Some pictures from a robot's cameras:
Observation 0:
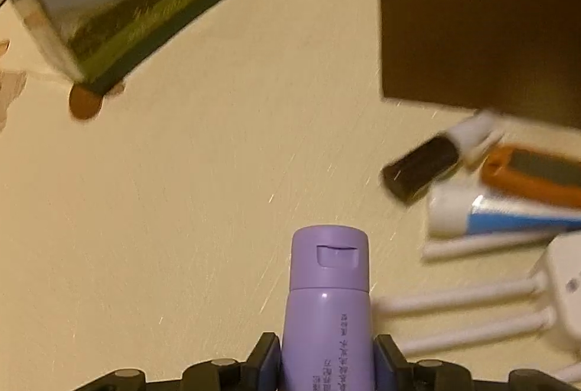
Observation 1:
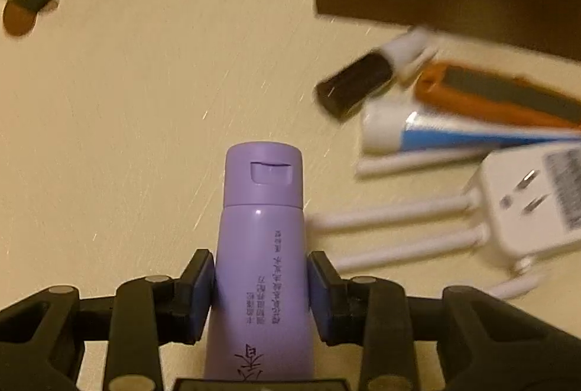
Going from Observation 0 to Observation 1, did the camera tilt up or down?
down
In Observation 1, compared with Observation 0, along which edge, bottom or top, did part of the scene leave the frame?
top
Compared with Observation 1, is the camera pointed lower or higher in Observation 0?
higher
